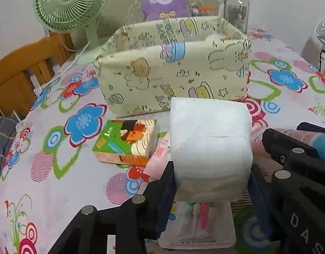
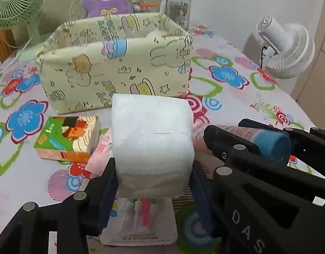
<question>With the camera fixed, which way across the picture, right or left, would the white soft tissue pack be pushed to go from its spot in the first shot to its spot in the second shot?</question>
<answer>left</answer>
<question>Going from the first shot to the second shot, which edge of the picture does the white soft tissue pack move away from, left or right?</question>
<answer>right</answer>
